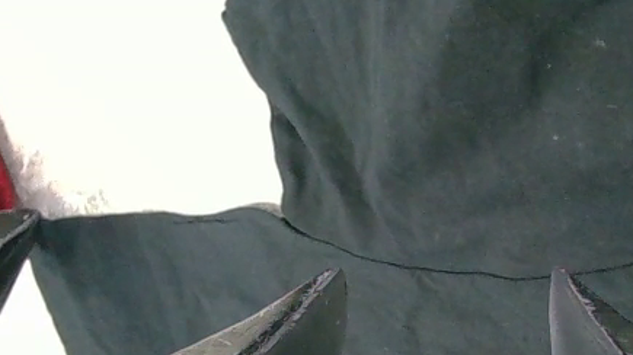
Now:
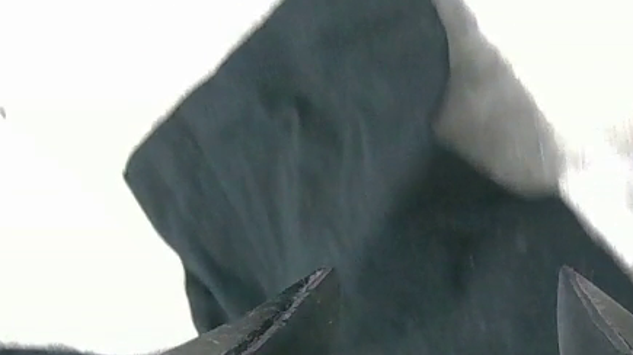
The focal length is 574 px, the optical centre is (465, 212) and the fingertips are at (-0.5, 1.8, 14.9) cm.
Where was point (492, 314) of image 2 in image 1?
[565, 123]
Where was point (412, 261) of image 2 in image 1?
[490, 59]
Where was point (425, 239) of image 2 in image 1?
[505, 33]
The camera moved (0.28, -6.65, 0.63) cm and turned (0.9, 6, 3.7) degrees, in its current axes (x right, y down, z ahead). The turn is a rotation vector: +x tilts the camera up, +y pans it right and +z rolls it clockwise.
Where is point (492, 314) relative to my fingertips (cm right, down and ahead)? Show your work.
In image 1: (565, 123)
Lens distortion: small
With the camera's turn undone = (565, 123) rotated by (-0.9, -6, -3.7) degrees = (498, 129)
Shift in y = 129 − 314 = -185 px
Pixels from centre = 129 − 212 = -83 px
Depth = (focal length × move down − pixels from centre × move ahead) ÷ shift = (574 × (-6.65) − (-83) × 0.63) ÷ (-185) = (-3817.1 − (-52.29)) ÷ (-185) = -3764.81 ÷ (-185) = 20.4 cm
Right of the camera = (x − centre x) × depth ÷ focal length = (492 − 465) × 20.4 ÷ 574 = 1.0 cm
Down from the camera = (y − centre y) × depth ÷ focal length = (314 − 212) × 20.4 ÷ 574 = 3.6 cm
Offset = (right, down, depth) − fingertips = (1.0, 3.6, 20.4) − (-0.5, 1.8, 14.9) = (1.5, 1.8, 5.5) cm
If I closed now, would that point be between the fingertips? no
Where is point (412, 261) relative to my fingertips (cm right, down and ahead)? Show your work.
In image 1: (490, 59)
Lens distortion: small
With the camera's turn undone = (490, 59) rotated by (-0.9, -6, -3.7) degrees = (420, 69)
Shift in y = 69 − 261 = -192 px
Pixels from centre = 69 − 212 = -143 px
Depth = (focal length × move down − pixels from centre × move ahead) ÷ shift = (574 × (-6.65) − (-143) × 0.63) ÷ (-192) = (-3817.1 − (-90.09)) ÷ (-192) = -3727.01 ÷ (-192) = 19.4 cm
Right of the camera = (x − centre x) × depth ÷ focal length = (412 − 465) × 19.4 ÷ 574 = -1.8 cm
Down from the camera = (y − centre y) × depth ÷ focal length = (261 − 212) × 19.4 ÷ 574 = 1.7 cm
Offset = (right, down, depth) − fingertips = (-1.8, 1.7, 19.4) − (-0.5, 1.8, 14.9) = (-1.3, -0.1, 4.5) cm
If I closed now, would that point be between the fingertips? no
